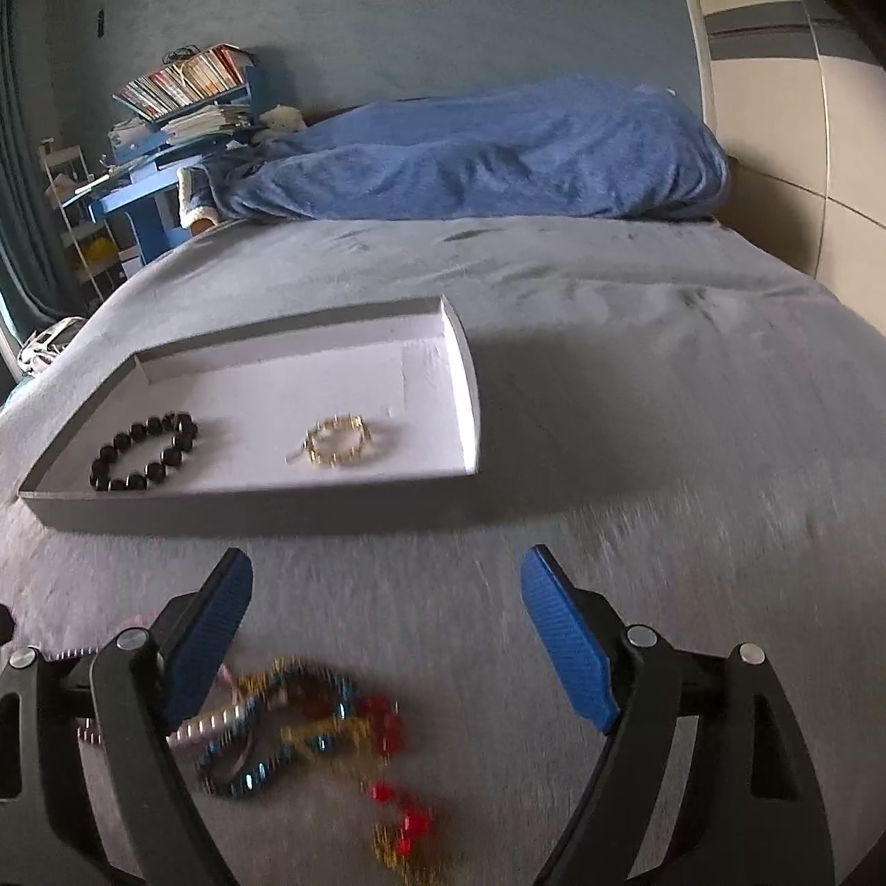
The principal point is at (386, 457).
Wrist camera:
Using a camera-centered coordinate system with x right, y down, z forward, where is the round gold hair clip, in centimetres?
(-3.8, -0.5, 24.6)
